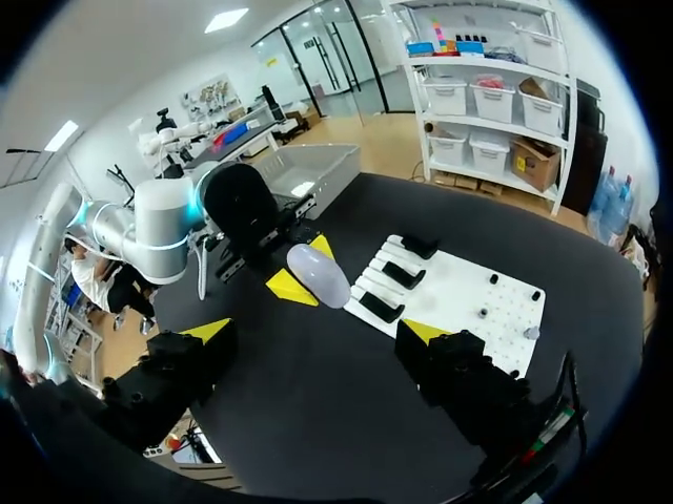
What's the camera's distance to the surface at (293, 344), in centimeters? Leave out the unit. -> 31.3
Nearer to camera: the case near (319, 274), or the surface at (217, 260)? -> case near (319, 274)
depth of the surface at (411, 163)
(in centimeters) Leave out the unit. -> 191.1
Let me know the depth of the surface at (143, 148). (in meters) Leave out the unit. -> 1.200
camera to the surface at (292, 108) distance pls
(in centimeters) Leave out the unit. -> 369.6
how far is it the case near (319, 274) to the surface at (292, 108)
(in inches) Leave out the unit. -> 176.1
